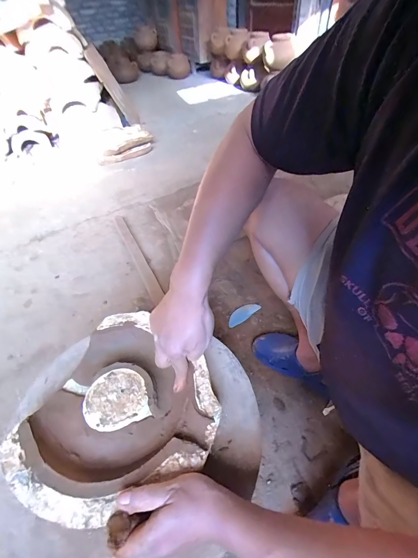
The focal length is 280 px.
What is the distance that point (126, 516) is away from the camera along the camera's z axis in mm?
320

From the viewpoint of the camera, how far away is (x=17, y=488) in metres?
0.337

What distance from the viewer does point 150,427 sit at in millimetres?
415

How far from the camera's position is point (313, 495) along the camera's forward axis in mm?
587

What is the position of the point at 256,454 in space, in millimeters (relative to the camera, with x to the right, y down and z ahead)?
(69, 255, 406)

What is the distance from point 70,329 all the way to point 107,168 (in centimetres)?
113.6

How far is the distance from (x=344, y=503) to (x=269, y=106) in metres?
0.647

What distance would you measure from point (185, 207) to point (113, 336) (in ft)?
3.116

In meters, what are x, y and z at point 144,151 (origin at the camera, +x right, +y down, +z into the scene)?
(-0.411, -0.818, 1.787)

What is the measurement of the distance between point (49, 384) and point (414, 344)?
0.550 m

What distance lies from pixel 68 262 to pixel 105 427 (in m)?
0.999

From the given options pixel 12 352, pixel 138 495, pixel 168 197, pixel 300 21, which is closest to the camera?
pixel 138 495

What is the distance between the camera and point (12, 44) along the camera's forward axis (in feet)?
4.676

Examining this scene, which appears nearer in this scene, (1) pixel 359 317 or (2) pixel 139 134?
(1) pixel 359 317

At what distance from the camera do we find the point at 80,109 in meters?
1.720

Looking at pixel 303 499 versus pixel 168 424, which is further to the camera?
pixel 303 499

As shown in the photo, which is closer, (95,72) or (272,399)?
(272,399)

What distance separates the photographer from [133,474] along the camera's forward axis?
0.352 m

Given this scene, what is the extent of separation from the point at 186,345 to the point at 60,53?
188.0cm

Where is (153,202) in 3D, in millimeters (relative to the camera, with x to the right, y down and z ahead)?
(-282, -385, 1412)

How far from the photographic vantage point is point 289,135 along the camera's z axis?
0.336m

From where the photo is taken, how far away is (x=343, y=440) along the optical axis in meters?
0.654

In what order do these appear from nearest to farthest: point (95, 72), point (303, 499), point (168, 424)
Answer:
point (168, 424)
point (303, 499)
point (95, 72)
